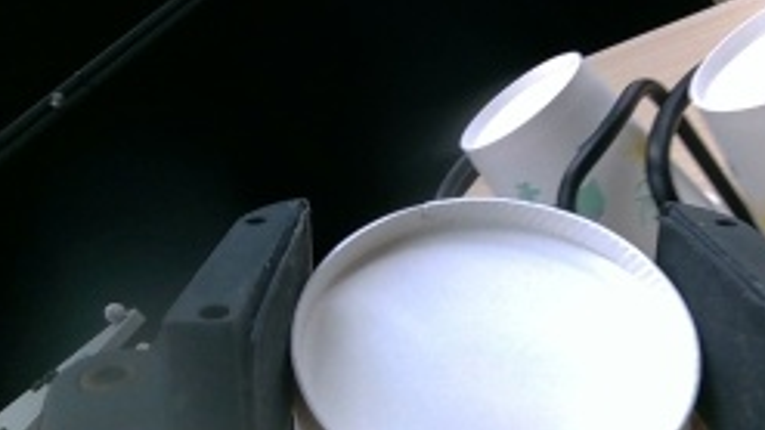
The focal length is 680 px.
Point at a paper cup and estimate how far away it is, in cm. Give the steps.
Pixel: (493, 341)
Endpoints: (301, 389), (695, 389)
Size in pixels = 695 - 301 = 394 px
Actual size ≈ 4.6 cm
Distance = focal length · actual size / size in pixels = 680 · 4.6 / 394 = 7.9 cm
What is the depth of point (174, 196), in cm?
124.4
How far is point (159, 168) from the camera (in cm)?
123.2
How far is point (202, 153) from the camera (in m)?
1.261
